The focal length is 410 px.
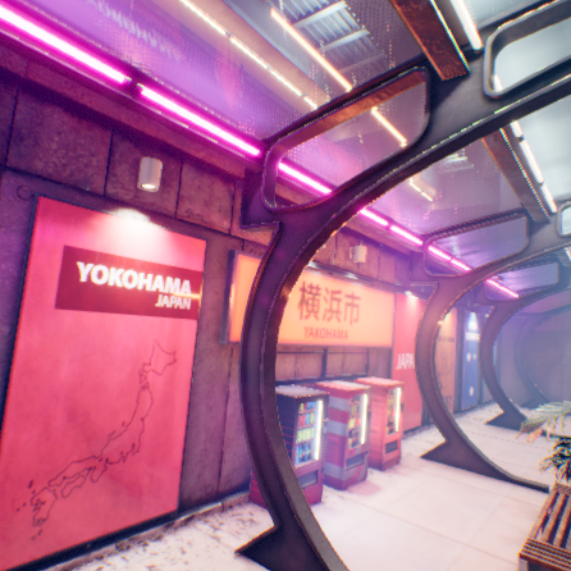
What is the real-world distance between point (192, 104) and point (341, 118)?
2128 millimetres

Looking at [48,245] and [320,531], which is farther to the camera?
[320,531]

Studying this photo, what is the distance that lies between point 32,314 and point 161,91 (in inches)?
125

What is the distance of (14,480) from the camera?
4.67 m

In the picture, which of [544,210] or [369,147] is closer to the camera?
[544,210]

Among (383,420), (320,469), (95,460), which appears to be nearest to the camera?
(95,460)

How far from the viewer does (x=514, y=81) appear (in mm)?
16479

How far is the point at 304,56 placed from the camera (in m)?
17.1

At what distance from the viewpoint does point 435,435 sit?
1414 cm

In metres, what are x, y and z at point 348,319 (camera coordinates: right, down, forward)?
(1.57, 0.83, 10.32)

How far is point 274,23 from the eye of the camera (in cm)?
1561

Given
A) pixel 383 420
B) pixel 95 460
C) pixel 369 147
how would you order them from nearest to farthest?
pixel 95 460, pixel 383 420, pixel 369 147

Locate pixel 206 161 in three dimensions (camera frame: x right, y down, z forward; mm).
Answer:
(-1331, -2083, 6784)

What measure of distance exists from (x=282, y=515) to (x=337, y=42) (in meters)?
17.5

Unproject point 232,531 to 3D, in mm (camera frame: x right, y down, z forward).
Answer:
(-845, 3857, 6525)

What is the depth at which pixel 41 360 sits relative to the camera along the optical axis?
4.87 m

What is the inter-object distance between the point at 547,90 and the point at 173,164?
4983 mm

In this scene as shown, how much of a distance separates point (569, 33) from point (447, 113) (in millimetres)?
15629

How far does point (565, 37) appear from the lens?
1556 centimetres

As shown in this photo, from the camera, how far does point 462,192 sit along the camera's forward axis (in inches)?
1216

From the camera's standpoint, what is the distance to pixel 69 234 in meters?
5.09

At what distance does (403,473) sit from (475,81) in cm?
873

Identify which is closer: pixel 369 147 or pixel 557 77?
pixel 557 77
